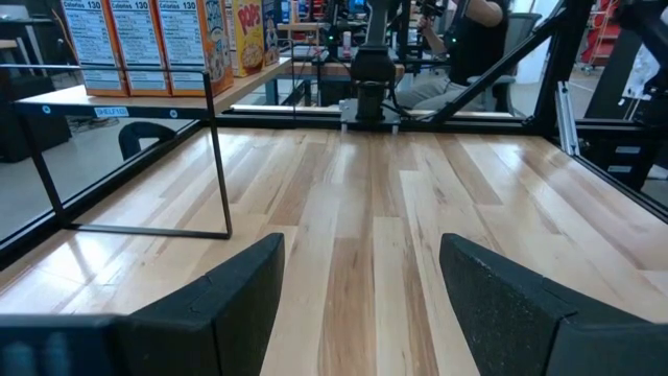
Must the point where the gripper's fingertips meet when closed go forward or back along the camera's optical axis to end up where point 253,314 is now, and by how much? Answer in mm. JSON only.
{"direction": "back", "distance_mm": 33}

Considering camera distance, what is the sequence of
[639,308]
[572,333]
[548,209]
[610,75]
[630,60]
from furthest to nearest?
[610,75] > [630,60] > [548,209] > [639,308] > [572,333]

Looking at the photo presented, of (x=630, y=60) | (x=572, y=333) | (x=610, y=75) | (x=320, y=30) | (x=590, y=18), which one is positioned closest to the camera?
(x=572, y=333)

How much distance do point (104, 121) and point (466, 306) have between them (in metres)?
4.440

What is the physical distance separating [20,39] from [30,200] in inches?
79.88

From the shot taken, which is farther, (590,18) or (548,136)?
(548,136)

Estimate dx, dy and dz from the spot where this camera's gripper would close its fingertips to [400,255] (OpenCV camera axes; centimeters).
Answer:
(5.8, 4.9, 24.9)

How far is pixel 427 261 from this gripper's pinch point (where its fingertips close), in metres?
0.259

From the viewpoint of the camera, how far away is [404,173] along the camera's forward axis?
54.0 cm

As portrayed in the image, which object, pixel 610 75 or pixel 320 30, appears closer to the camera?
pixel 320 30

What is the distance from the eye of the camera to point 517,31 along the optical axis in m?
2.001

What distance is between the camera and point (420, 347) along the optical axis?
25.9 centimetres

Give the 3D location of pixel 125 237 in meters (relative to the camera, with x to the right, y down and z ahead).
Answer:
(-0.240, 0.053, 0.382)

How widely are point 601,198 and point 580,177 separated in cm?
7.2

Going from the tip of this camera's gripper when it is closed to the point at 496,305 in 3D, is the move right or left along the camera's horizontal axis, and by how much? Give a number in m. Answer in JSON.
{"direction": "right", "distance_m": 0.026}

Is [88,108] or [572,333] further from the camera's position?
[88,108]

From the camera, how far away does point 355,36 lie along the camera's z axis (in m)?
1.937

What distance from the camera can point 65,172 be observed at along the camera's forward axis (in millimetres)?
2553

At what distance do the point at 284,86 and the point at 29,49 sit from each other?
300.0 centimetres

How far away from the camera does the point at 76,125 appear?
11.479ft

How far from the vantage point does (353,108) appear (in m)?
0.785

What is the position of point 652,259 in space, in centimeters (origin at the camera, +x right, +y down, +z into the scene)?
(33.5, 7.2, 35.4)

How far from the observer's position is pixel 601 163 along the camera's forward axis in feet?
2.280

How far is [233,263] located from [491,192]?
18.59 inches

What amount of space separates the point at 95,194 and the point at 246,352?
1.598 feet

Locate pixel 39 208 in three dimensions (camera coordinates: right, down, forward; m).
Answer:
(-1.852, 0.107, 2.084)

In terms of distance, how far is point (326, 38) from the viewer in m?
1.875
